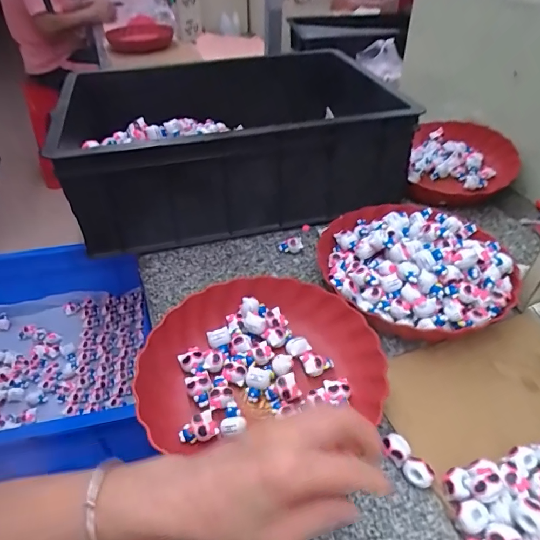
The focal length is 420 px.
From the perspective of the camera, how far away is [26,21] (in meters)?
2.236

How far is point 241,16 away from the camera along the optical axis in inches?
54.16

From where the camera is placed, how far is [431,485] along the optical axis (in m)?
0.369

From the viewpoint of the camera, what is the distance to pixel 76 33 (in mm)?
2077

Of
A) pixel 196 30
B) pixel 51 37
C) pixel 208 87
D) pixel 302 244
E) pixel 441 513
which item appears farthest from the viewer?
pixel 51 37

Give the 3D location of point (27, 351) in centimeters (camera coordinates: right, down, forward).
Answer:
(-47.1, 15.9, 80.9)

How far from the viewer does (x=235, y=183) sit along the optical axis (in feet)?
1.952

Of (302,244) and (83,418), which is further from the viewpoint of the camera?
(302,244)

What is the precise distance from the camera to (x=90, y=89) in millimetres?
776

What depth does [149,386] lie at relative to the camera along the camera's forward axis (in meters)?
0.419

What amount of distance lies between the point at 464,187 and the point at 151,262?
0.541 metres

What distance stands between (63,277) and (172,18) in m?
1.392

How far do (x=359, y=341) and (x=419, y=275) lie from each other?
4.11 inches

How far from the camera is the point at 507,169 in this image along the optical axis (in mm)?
728

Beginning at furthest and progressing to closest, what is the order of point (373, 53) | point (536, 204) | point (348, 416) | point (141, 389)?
point (373, 53) → point (536, 204) → point (141, 389) → point (348, 416)

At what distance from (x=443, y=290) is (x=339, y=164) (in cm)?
24.3

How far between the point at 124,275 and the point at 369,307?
56.9 centimetres

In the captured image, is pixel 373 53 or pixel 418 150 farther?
pixel 373 53

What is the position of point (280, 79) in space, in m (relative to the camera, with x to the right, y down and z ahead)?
(0.021, -0.381, 0.832)

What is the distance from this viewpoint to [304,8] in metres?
1.548

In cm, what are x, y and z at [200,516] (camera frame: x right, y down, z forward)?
(-4.1, 14.6, 24.7)

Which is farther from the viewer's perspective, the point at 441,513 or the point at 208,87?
the point at 208,87

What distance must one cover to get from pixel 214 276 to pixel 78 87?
47.6 centimetres
